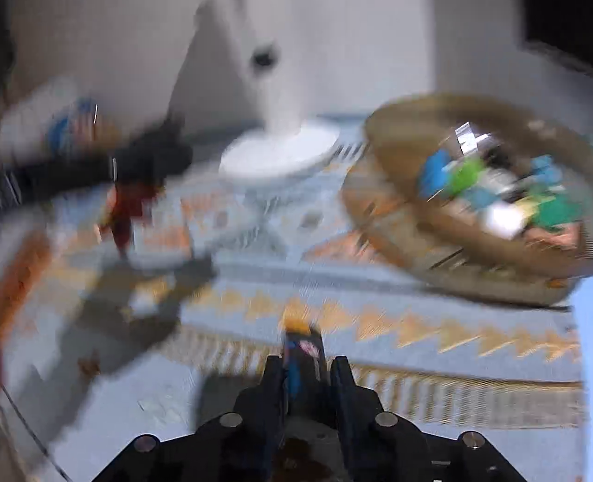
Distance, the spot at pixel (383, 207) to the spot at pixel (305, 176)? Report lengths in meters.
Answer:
About 0.105 meters.
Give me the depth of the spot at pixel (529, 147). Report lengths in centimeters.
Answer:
I'd estimate 24.1 centimeters.
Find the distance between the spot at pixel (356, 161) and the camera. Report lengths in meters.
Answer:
Depth: 0.323 meters.
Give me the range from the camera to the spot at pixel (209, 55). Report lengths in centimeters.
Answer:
Estimated at 38.3 centimeters.
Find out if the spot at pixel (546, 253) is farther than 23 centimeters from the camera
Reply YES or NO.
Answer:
NO.
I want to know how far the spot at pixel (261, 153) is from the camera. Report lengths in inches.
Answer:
The depth is 14.0 inches.
